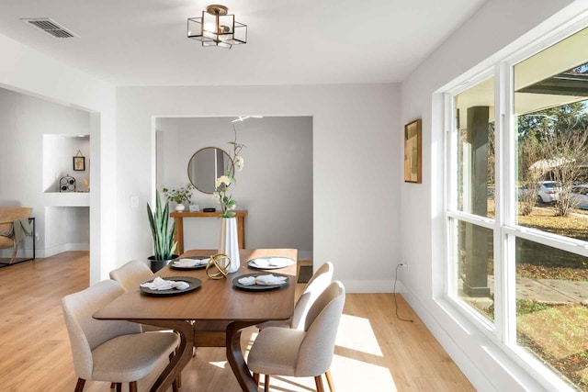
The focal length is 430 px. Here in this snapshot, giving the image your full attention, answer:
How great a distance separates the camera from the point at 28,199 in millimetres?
7051

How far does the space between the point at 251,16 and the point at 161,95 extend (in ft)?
8.12

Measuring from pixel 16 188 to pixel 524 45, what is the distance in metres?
7.56

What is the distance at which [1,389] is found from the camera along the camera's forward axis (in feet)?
8.70

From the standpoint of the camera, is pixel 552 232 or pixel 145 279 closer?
pixel 552 232

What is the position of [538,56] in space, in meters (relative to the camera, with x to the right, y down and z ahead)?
(1.27, -0.73, 2.21)

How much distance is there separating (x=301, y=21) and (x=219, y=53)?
1.03 meters

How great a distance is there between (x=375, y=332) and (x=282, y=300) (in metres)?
1.84

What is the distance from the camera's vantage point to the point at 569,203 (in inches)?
76.7

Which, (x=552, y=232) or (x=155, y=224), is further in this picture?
(x=155, y=224)

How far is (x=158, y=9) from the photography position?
2.67 metres

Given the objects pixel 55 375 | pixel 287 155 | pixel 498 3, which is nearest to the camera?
pixel 498 3

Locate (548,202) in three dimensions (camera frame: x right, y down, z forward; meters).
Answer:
(1.26, 0.03, 2.11)

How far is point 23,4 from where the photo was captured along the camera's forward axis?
2564mm

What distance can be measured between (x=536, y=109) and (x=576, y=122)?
35cm

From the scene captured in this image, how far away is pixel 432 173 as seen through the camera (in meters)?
3.65

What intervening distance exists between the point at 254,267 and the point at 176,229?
13.0 ft

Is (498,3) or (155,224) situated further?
(155,224)

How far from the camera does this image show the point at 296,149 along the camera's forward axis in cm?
683

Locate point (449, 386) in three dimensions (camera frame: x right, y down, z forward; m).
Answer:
(0.97, 1.19, 2.66)

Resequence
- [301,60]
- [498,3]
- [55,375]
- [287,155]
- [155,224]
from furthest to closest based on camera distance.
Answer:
[287,155], [155,224], [301,60], [55,375], [498,3]

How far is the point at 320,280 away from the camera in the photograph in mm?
2582

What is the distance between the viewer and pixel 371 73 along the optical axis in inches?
173
